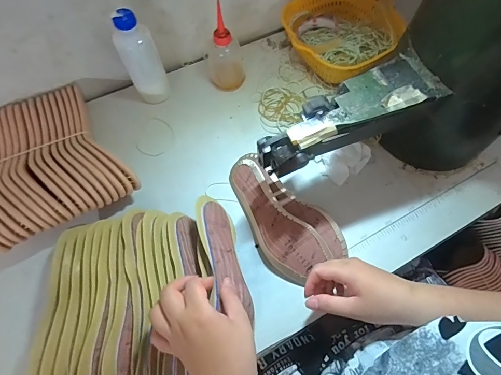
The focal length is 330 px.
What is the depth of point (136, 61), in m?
0.535
